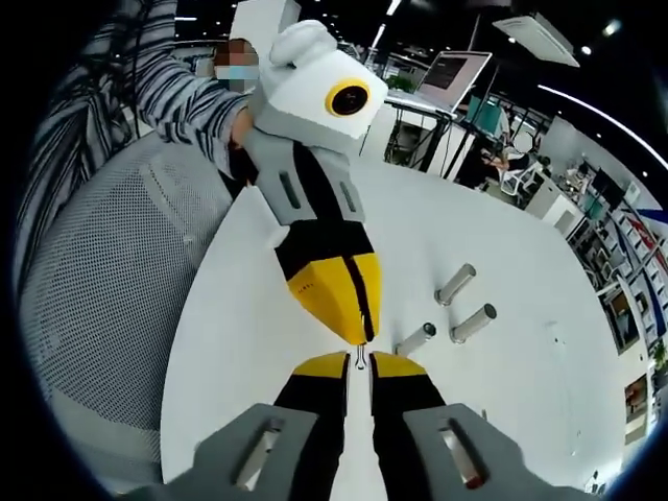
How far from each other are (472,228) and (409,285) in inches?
9.73

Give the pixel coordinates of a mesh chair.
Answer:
(116,314)

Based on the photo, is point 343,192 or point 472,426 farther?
point 343,192

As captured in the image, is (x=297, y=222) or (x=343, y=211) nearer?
(x=297, y=222)

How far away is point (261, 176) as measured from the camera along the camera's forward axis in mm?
99

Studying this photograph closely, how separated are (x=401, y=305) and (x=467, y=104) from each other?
77.55 inches

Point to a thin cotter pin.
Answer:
[359, 359]

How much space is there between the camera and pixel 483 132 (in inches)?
50.52

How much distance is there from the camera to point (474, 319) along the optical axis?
0.665 feet

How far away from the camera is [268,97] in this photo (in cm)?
8.8

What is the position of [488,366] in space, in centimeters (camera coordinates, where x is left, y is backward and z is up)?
(-17.8, -21.1, -14.0)

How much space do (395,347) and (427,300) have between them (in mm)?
81

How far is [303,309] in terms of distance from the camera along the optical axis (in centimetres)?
22.2

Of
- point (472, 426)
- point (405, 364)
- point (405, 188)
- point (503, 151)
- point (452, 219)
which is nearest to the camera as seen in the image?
point (472, 426)

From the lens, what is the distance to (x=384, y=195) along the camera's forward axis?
40.6 cm

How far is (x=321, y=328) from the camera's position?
0.213 meters

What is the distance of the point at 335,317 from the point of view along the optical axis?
100 mm

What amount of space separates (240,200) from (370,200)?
0.220m

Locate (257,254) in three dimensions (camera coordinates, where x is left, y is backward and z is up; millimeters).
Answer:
(110, -256, 2)
